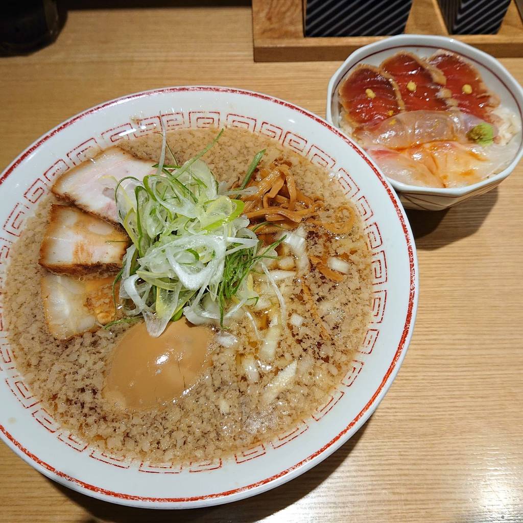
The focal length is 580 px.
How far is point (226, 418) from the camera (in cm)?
26.5
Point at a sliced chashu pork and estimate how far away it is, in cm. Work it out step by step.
Position in the image: (100, 181)
Edges: (63, 199), (149, 160)
Apparent span = sqrt((149 - 63)^2 + (199 - 160)^2) = 94 px
True span ≈ 5.0 cm
Distance from the camera = focal length * true span / apparent span = 580 * 5.0 / 94 = 30.9 cm
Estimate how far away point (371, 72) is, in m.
0.348
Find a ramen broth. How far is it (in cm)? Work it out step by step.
Position in the image: (205, 359)
Edges: (43, 404), (367, 260)
Apparent span = sqrt((367 - 43)^2 + (404 - 260)^2) = 355 px
True span ≈ 16.9 cm
Distance from the camera = focal length * true span / apparent span = 580 * 16.9 / 355 = 27.6 cm
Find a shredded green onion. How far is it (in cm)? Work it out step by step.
Position in the image: (186, 245)
Edges: (164, 131), (191, 321)
Apparent span = sqrt((191 - 164)^2 + (321 - 131)^2) = 192 px
True span ≈ 9.3 cm
Distance from the camera = focal length * true span / apparent span = 580 * 9.3 / 192 = 28.1 cm
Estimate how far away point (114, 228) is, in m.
0.301
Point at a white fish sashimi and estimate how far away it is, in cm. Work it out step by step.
Position in the image: (419, 129)
Edges: (355, 136), (495, 128)
Apparent span = sqrt((495 - 355)^2 + (136 - 128)^2) = 140 px
True span ≈ 8.0 cm
Distance from the camera = focal length * true span / apparent span = 580 * 8.0 / 140 = 33.1 cm
